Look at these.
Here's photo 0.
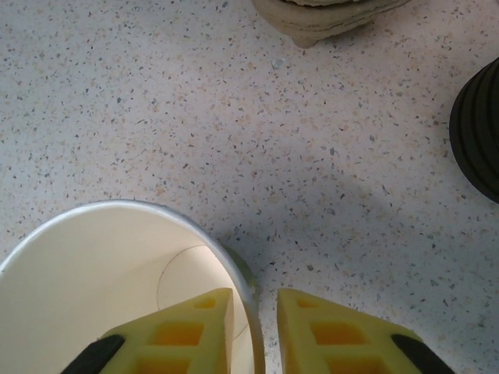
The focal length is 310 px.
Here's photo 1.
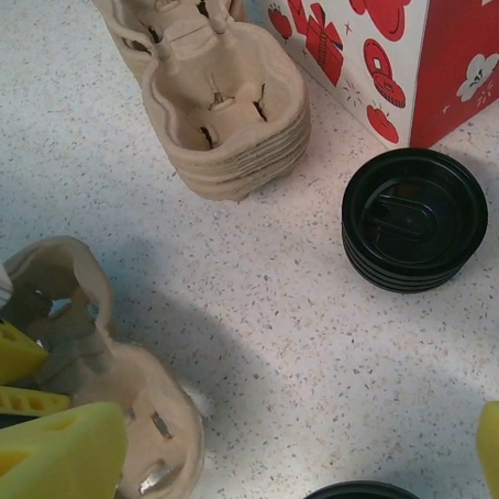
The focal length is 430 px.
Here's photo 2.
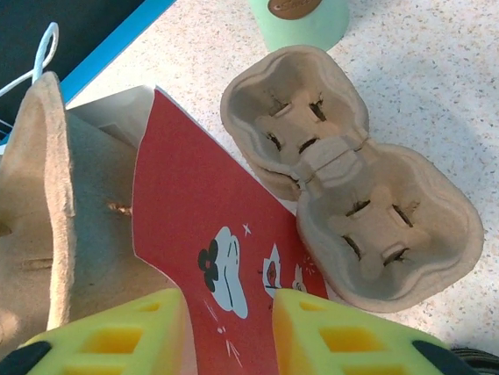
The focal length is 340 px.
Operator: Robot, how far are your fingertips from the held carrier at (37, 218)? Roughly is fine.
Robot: 11 cm
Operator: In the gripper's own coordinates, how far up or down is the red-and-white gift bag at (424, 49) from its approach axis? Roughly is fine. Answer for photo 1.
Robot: up 7 cm
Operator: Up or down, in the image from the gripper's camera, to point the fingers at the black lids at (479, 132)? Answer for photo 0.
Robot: up
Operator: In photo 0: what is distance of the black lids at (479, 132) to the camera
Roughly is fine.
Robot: 15 cm
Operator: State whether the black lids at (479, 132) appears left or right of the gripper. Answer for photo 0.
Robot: right
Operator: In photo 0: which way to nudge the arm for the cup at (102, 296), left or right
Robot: left
